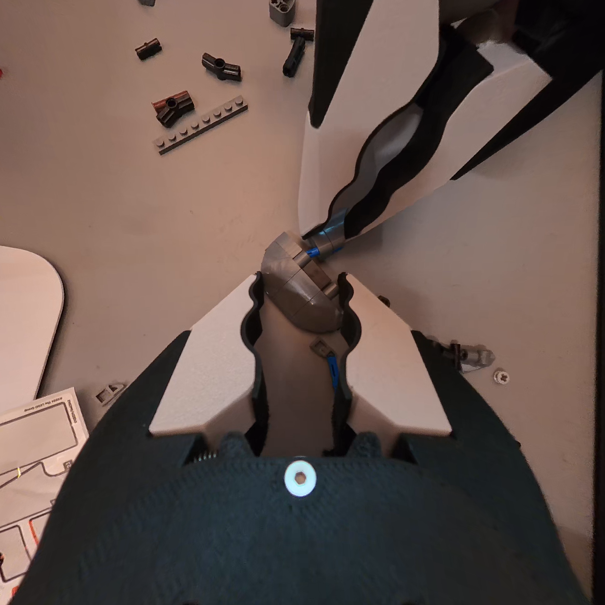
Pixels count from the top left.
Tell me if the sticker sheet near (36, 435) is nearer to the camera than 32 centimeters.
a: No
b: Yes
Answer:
b
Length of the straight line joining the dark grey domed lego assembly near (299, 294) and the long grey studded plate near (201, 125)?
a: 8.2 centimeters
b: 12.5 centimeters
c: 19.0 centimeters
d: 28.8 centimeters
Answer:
b
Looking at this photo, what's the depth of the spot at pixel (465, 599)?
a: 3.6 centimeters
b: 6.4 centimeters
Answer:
a
